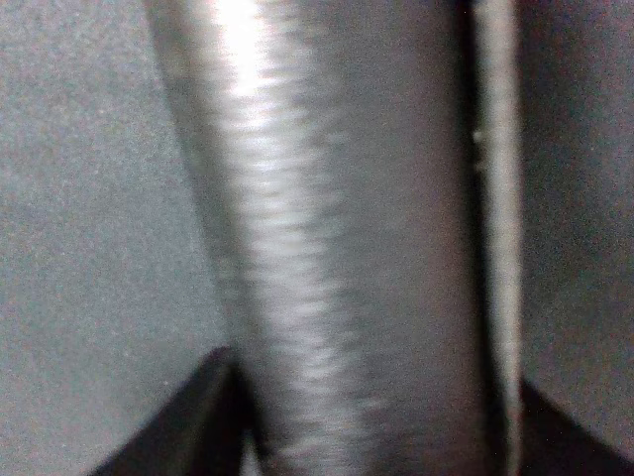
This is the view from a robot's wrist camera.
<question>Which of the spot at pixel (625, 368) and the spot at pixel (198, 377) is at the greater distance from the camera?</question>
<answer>spot at pixel (625, 368)</answer>
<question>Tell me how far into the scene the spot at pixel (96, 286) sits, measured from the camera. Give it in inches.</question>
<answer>4.9</answer>
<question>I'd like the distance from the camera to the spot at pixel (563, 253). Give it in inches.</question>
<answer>4.5</answer>
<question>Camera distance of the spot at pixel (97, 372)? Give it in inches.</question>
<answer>5.2</answer>
